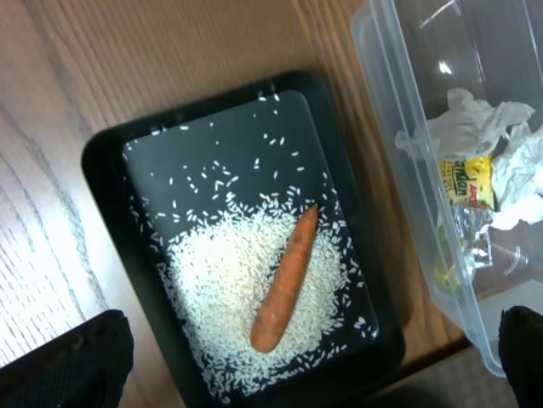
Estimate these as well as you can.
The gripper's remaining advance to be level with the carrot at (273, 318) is 17.5 cm.
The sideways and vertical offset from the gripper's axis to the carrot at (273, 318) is 3.1 cm left and 16.6 cm down.
